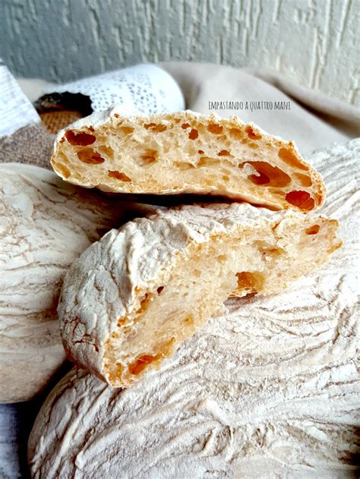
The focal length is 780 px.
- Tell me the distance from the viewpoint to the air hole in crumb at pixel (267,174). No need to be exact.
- Approximately 316 millimeters.
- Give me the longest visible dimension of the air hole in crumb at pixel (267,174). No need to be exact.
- Approximately 22 millimeters.
